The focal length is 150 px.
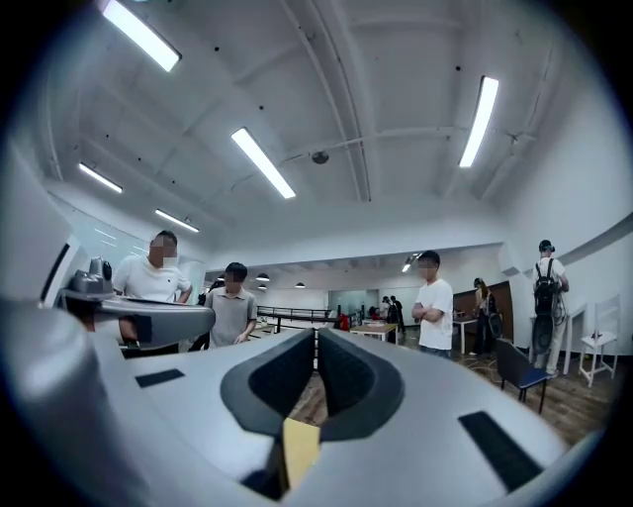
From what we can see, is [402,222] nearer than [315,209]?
Yes

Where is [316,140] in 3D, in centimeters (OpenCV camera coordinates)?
(-3.9, -189.9, 210.0)

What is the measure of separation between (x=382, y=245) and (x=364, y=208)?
95.3 cm

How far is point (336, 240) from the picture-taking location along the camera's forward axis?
3216 mm

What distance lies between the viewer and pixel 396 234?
110.09 inches

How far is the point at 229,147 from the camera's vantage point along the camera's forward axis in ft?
7.117

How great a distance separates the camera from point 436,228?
8.251 ft

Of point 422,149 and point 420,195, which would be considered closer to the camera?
point 422,149

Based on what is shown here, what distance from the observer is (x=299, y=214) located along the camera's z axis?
3777mm

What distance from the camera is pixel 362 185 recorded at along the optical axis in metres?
2.914

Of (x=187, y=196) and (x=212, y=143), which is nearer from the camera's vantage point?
(x=212, y=143)

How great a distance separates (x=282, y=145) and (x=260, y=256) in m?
2.713

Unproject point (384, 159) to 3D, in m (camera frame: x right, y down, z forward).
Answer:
(1.185, -1.722, 2.294)

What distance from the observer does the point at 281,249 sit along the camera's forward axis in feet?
12.056

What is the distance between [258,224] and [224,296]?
3.348 meters

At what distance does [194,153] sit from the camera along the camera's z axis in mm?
2150

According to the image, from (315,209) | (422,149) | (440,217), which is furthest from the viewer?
(315,209)

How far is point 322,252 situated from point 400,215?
6.025 ft

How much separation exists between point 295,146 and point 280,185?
86.0cm

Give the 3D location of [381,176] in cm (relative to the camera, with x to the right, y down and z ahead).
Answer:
(126.4, -158.5, 267.1)

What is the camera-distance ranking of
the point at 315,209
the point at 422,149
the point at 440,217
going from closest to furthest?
the point at 422,149 < the point at 440,217 < the point at 315,209

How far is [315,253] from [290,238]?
828 millimetres

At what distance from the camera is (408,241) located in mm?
2664
